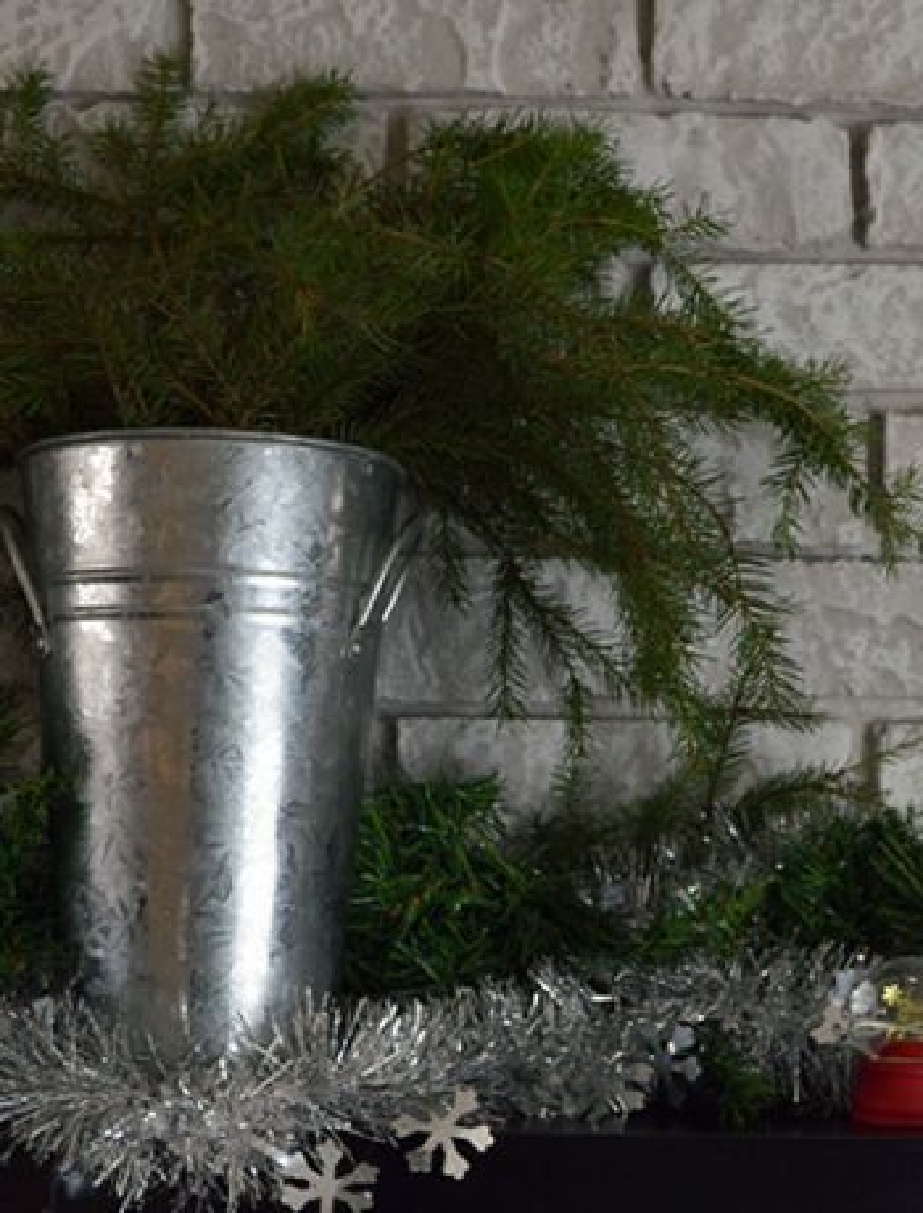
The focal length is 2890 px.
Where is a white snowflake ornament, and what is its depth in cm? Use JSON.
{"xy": [446, 1137], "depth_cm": 122.4}
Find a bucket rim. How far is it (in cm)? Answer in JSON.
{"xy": [209, 436], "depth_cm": 129.1}
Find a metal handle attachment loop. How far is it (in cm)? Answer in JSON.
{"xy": [388, 581], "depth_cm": 137.1}
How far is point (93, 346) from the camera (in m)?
1.31
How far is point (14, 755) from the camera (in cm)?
147.1
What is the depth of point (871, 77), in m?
1.54
